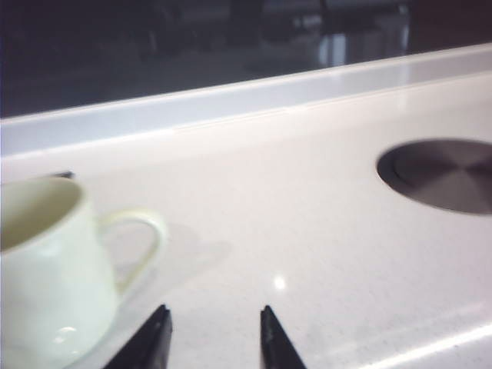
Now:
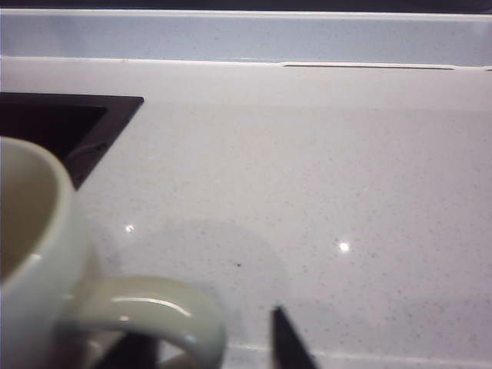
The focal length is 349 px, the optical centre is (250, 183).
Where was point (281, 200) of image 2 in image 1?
[188, 206]
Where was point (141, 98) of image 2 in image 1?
[71, 172]
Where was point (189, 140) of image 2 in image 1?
[117, 189]
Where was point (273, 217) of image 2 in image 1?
[185, 215]
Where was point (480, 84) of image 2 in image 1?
[304, 117]
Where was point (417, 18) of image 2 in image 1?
[254, 85]
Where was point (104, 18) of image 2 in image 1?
[24, 123]
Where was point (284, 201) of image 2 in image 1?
[190, 206]
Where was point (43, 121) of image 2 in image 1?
out of view
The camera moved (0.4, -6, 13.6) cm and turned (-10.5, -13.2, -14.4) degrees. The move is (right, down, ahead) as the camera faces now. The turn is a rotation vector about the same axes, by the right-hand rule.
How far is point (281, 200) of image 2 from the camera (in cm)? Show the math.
Same point in image 1: (188, 206)
Lens distortion: small
Corrected for the turn = (188, 206) rotated by (10.5, 13.2, 14.4) degrees = (273, 136)
Shift in y = 136 − 200 = -64 px
Pixels from centre = 136 − 183 = -47 px
Depth = (focal length × move down − pixels from centre × move ahead) ÷ shift = (349 × (-6) − (-47) × 13.6) ÷ (-64) = (-2094 − (-639.2)) ÷ (-64) = -1454.8 ÷ (-64) = 22.7 cm
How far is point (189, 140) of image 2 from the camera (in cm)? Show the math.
Same point in image 1: (117, 189)
Lens distortion: small
Corrected for the turn = (117, 189) rotated by (10.5, 13.2, 14.4) degrees = (211, 104)
Shift in y = 104 − 140 = -36 px
Pixels from centre = 104 − 183 = -79 px
Depth = (focal length × move down − pixels from centre × move ahead) ÷ shift = (349 × (-6) − (-79) × 13.6) ÷ (-36) = (-2094 − (-1074.4)) ÷ (-36) = -1019.6 ÷ (-36) = 28.3 cm
